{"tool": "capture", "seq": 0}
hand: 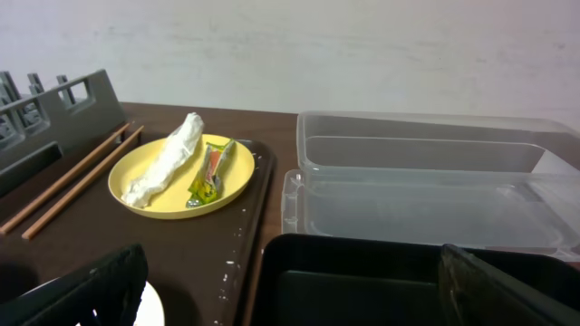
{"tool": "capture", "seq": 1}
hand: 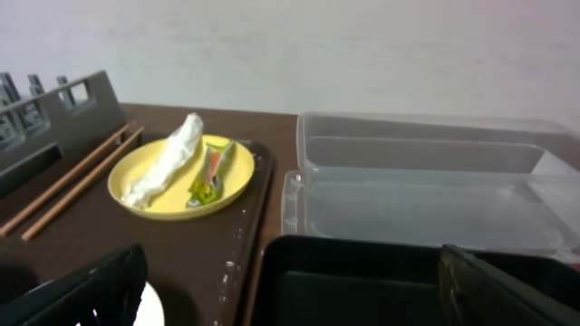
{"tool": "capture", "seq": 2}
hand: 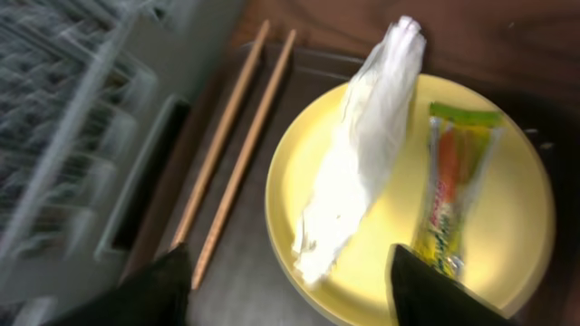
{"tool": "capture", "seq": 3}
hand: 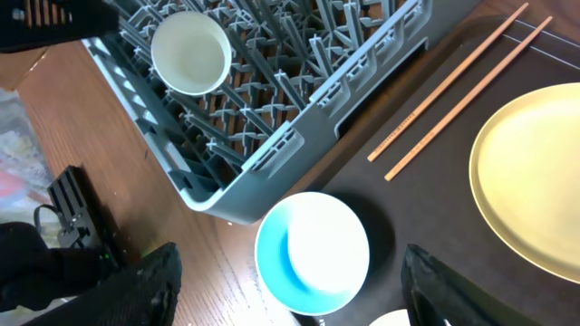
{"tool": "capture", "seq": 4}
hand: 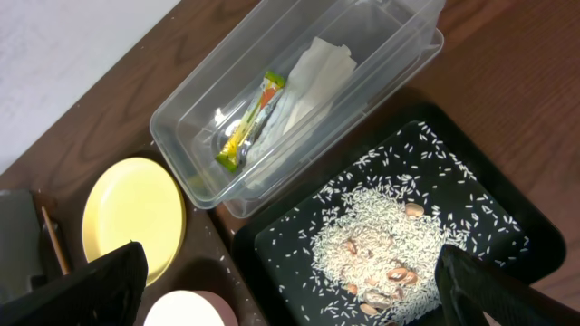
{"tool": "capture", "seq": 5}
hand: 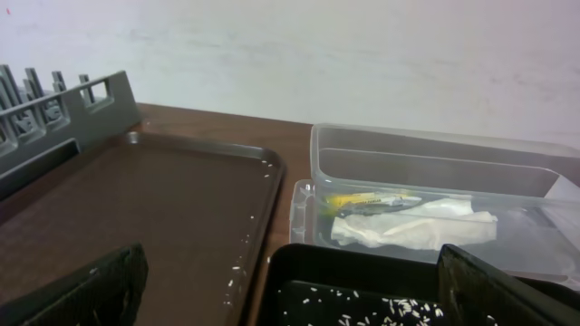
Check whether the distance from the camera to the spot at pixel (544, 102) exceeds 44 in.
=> no
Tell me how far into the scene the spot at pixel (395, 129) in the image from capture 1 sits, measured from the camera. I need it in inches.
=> 14.6 in
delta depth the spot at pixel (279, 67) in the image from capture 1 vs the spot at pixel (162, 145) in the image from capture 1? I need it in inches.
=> 5.1 in
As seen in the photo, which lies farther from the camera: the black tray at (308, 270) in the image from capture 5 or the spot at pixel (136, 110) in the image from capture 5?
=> the spot at pixel (136, 110) in the image from capture 5
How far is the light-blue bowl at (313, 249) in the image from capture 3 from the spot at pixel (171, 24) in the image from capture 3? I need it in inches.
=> 10.6 in
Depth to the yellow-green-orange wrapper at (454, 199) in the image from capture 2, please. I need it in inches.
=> 7.8 in
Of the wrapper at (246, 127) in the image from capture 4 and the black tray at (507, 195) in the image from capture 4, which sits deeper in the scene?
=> the wrapper
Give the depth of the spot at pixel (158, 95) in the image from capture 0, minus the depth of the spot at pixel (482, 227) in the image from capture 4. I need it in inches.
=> 13.5 in
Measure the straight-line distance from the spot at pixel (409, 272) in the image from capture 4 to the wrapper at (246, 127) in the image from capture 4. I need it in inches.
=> 9.6 in
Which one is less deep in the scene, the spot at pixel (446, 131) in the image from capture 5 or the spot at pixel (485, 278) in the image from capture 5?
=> the spot at pixel (485, 278) in the image from capture 5
